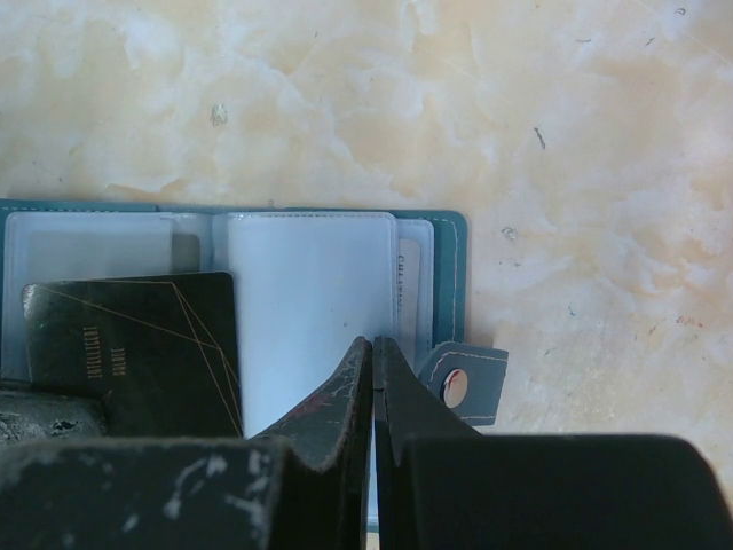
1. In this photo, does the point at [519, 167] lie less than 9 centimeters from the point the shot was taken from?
nope
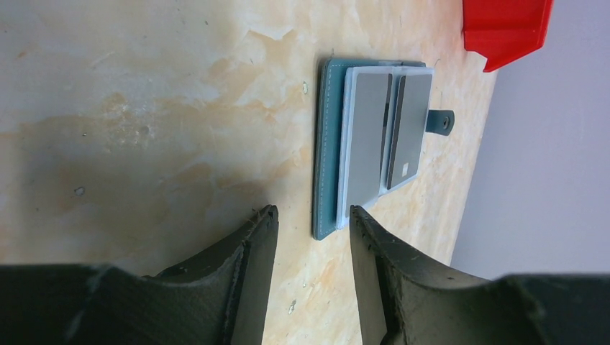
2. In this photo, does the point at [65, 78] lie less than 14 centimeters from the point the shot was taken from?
yep
